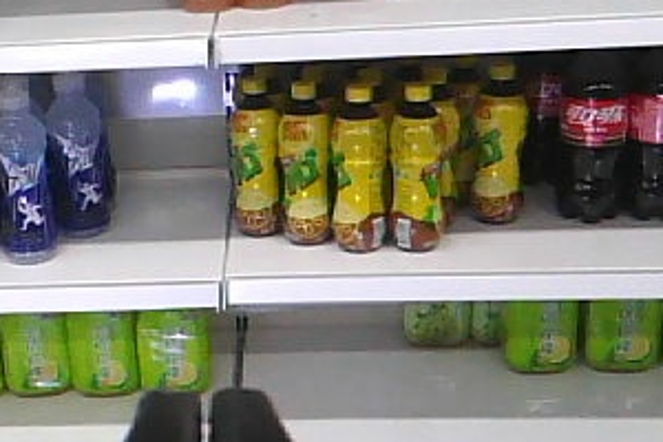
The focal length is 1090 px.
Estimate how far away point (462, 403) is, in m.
1.339
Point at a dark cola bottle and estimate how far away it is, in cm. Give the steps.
Pixel: (593, 89)
Edge pixels: (559, 135), (623, 138)
Size in the image = √((623 - 559)² + (138 - 135)²) = 64 px
Real size ≈ 6.6 cm
Distance from the camera = focal length × real size / size in the image = 1090 × 6.6 / 64 = 112.4 cm
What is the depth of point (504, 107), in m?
1.192
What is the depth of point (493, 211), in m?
1.239
